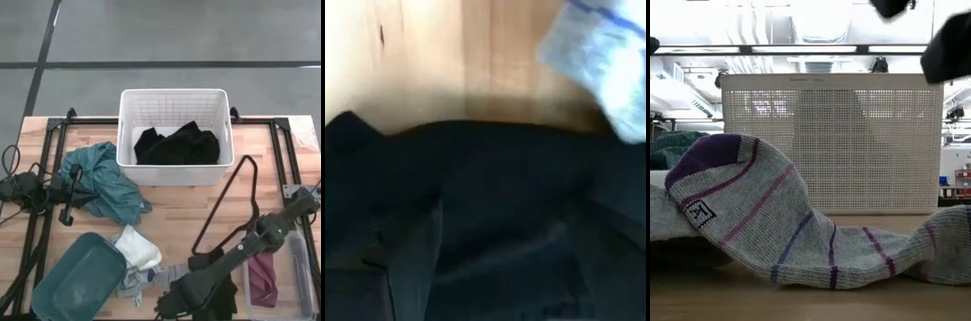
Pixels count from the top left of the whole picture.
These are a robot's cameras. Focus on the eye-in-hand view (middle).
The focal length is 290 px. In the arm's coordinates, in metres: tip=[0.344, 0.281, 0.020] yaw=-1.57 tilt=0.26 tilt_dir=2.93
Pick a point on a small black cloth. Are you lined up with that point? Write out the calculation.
Small black cloth: pixel (485, 186)
Spot straight below the gripper: (512, 204)
Gap right in the image ≈ -0.011 m
Gap up in the image ≈ 0.007 m
Image right, in the arm's axes = (cos(yaw), sin(yaw)) = (cos(-1.57), sin(-1.57)) = (0.001, -1.000)
Image up, in the arm's axes = (-sin(yaw), cos(yaw)) = (1.000, 0.001)
Move = gap right × image right + gap up × image up = -0.011 × (0.001, -1.000) + 0.007 × (1.000, 0.001) = (0.007, 0.011) m
Target = tip + move = (0.344, 0.281) + (0.007, 0.011) = (0.351, 0.292) m
Distance to move = √(0.007² + 0.011²) = 0.013 m
Lined up (within 0.02 m)? 0.013 < 0.02, so yes
